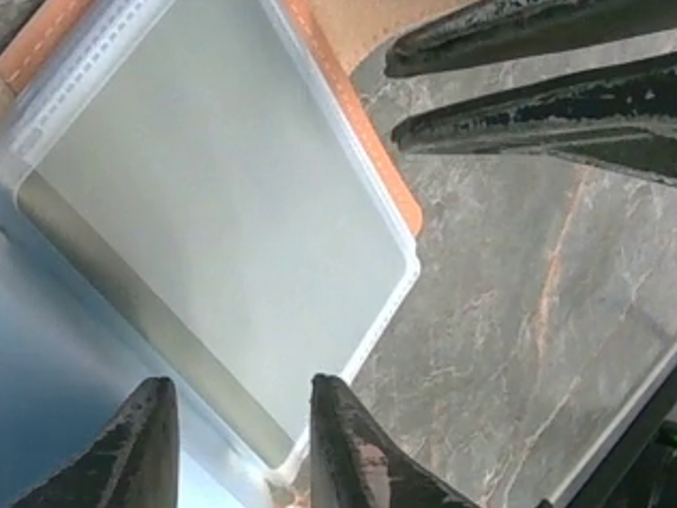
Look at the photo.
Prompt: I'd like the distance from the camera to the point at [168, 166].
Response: The camera is 15 cm from the point at [168, 166].

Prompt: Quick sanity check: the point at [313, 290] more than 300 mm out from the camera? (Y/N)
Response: N.

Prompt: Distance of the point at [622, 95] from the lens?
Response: About 14 cm from the camera.

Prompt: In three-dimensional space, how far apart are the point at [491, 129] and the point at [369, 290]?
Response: They're about 5 cm apart.

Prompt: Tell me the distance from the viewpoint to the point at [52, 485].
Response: It's roughly 10 cm from the lens.

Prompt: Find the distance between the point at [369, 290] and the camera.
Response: Roughly 20 cm from the viewpoint.

